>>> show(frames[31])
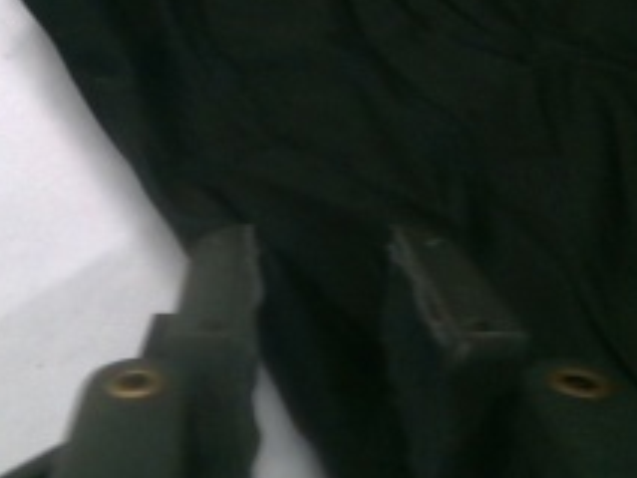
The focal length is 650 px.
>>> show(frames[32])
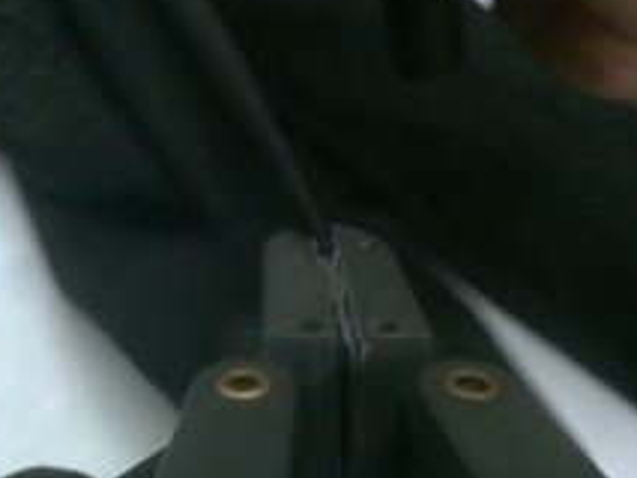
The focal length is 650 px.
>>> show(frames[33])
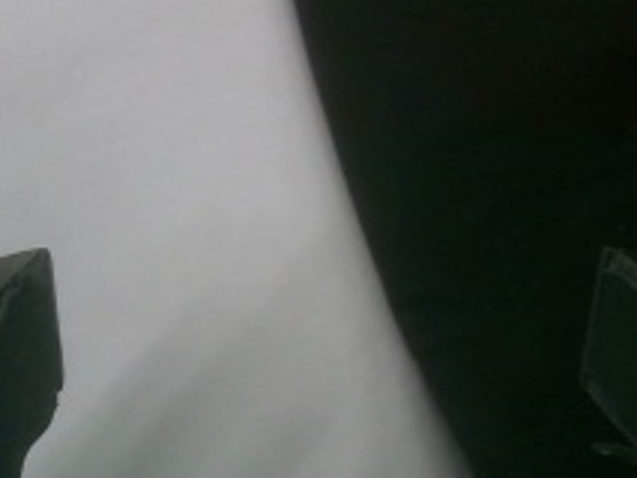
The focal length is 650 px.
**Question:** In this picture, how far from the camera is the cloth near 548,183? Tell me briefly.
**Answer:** It's about 18.6 cm away.

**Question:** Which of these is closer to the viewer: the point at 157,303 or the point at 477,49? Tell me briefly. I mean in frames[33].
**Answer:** The point at 157,303 is nearer.

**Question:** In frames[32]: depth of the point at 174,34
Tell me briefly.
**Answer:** Estimated at 17.6 cm.

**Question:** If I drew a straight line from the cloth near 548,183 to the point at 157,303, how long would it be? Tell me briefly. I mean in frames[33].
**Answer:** ~11.3 cm

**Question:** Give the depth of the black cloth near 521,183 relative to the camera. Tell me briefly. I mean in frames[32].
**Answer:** 26.6 cm, roughly.

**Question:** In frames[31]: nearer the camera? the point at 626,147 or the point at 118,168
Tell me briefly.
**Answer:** Pretty sure it's the point at 118,168.

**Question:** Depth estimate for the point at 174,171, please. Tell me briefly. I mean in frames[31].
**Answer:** It's about 10.4 cm away.

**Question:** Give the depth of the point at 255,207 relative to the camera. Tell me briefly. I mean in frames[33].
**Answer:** It's about 16.0 cm away.

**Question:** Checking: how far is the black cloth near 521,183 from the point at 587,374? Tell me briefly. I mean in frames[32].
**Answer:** 7.7 cm or so.

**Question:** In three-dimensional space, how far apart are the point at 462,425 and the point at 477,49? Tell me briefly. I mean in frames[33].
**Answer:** 11.5 cm

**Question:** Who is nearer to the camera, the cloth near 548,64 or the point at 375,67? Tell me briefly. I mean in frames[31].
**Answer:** The point at 375,67 is nearer the lens.

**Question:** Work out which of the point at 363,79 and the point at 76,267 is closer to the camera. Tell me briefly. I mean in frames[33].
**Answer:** The point at 76,267 is the nearer one.

